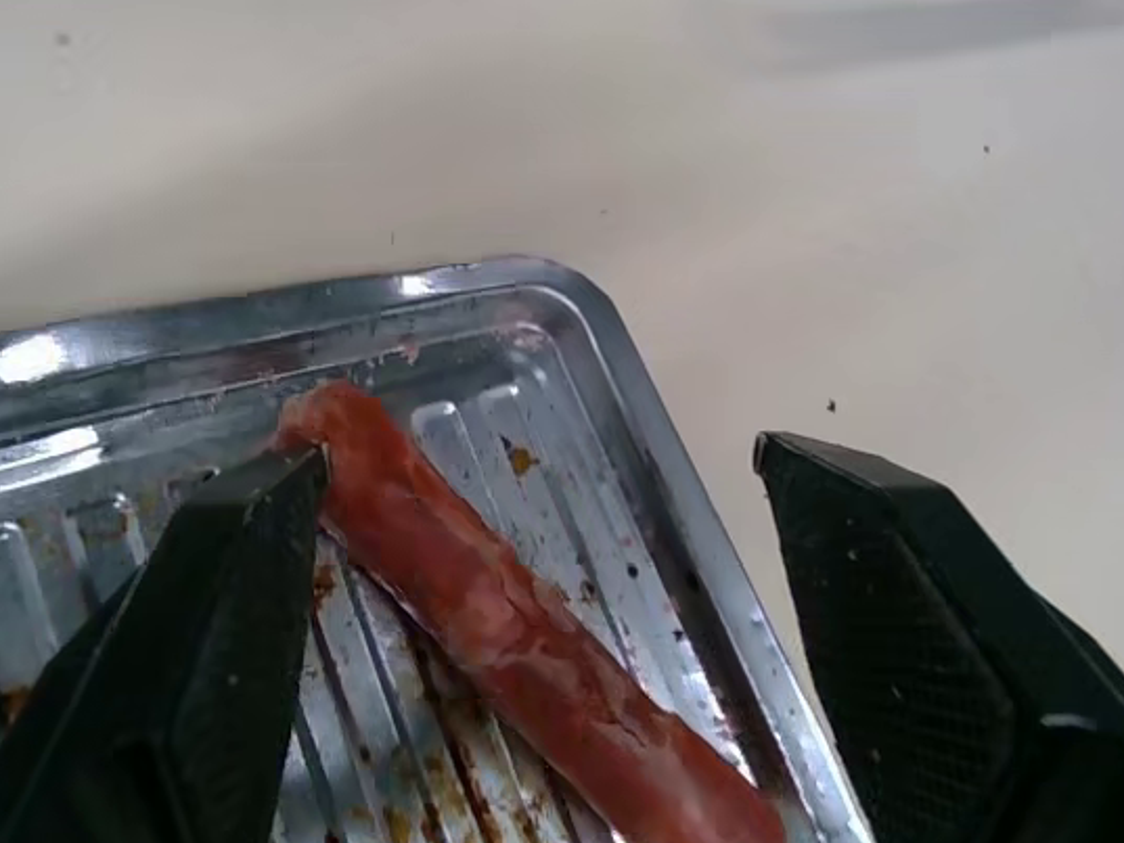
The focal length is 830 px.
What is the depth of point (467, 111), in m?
0.150
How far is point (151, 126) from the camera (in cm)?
12.3
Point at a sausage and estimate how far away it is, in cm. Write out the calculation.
Location: (698, 827)
Endpoints: (480, 692), (566, 609)
Size in pixels = √((566 - 480)² + (692 - 609)²) = 120 px
Real size ≈ 1.6 cm
Depth = focal length · real size / size in pixels = 830 · 1.6 / 120 = 11.1 cm
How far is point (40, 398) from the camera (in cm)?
10.0
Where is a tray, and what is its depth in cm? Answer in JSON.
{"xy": [19, 465], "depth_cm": 9.7}
